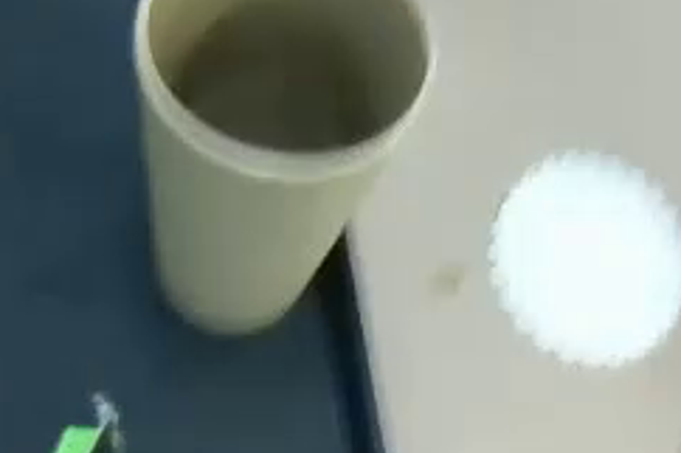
object width the vacant coaster near column 589, row 243: 10 cm
depth to the vacant coaster near column 589, row 243: 47 cm
